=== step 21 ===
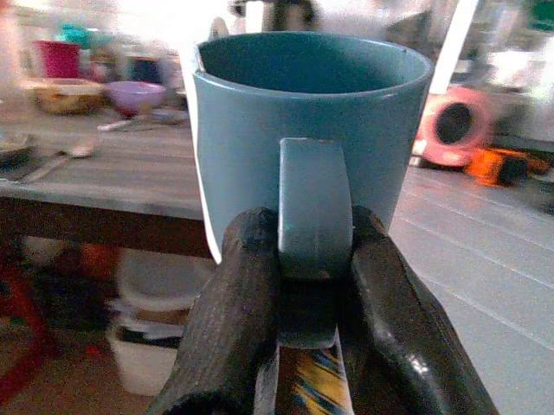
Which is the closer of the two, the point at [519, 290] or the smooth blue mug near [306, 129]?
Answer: the smooth blue mug near [306, 129]
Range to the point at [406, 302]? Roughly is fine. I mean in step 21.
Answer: 6 cm
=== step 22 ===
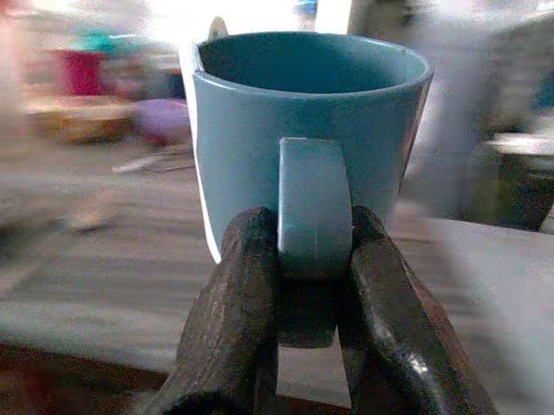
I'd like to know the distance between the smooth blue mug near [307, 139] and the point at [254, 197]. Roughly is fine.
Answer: 2 cm
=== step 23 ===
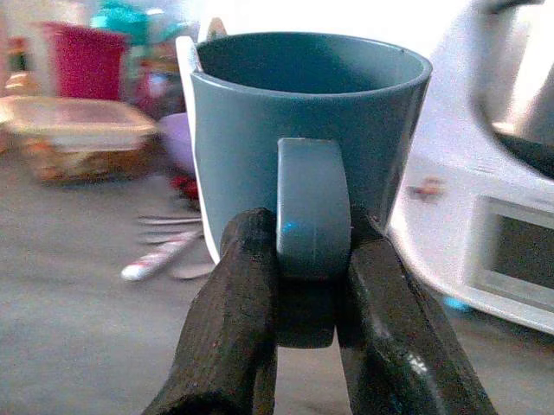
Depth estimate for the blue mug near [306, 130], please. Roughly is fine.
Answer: 8 cm
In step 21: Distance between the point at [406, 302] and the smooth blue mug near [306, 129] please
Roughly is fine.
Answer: 4 cm
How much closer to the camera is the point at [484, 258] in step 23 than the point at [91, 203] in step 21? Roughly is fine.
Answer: 15 cm
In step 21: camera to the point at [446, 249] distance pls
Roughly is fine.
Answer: 39 cm
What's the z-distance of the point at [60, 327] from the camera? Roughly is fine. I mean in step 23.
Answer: 20 cm
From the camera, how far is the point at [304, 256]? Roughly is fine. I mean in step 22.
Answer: 7 cm
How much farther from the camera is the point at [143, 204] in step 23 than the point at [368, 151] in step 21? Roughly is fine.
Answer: 26 cm
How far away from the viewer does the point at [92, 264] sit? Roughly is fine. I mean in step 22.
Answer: 30 cm
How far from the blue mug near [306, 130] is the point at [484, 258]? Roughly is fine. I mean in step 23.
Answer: 26 cm
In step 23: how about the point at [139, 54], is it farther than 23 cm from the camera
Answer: yes
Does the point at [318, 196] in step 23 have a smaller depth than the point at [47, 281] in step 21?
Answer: yes
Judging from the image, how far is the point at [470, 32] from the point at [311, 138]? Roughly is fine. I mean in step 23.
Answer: 35 cm
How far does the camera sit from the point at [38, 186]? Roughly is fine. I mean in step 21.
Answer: 43 cm
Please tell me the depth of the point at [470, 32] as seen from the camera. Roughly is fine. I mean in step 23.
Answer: 34 cm
